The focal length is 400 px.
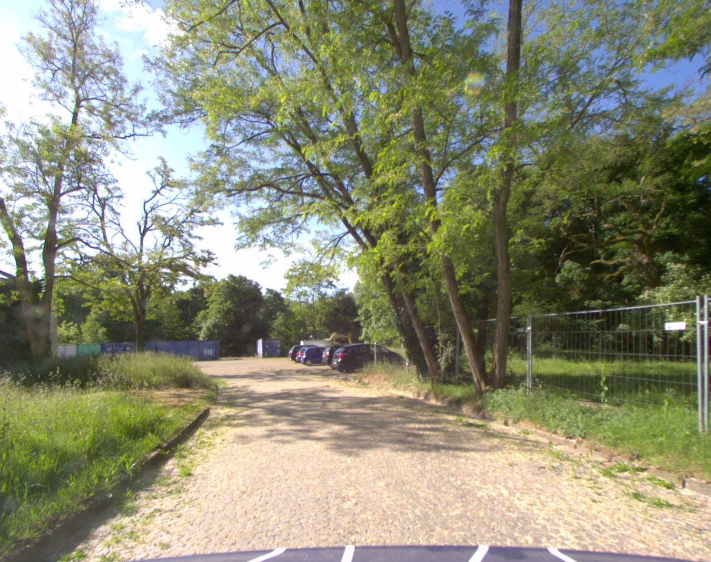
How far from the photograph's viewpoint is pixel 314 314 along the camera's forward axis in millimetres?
66595

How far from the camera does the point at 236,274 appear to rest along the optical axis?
218 ft

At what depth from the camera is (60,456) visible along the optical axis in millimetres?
4454

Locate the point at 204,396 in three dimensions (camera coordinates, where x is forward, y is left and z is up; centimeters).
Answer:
(1396, 559, -425)

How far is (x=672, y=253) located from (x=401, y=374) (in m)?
23.0

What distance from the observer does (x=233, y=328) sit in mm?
64363

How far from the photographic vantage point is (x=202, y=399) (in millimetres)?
12907

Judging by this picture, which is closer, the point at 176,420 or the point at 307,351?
the point at 176,420

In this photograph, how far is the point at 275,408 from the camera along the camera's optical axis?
10701 millimetres

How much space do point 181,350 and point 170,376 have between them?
35.8m

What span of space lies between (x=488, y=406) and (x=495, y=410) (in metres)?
0.28

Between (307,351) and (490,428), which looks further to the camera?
(307,351)

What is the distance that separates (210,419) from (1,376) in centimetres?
1508

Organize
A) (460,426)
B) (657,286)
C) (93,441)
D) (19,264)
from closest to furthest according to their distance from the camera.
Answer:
(93,441) < (460,426) < (19,264) < (657,286)

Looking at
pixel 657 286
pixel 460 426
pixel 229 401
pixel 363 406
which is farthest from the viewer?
pixel 657 286

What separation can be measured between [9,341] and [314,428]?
18266 millimetres

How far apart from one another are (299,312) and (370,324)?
743 inches

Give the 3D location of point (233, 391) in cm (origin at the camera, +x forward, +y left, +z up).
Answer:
(1573, 504, -454)

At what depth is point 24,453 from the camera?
4.21 metres

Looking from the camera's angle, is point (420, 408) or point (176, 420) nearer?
point (176, 420)

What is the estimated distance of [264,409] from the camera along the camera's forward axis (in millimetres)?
10653

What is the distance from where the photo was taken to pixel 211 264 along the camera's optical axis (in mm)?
28203

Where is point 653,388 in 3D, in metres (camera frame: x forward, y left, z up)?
(10.62, -8.18, -2.96)
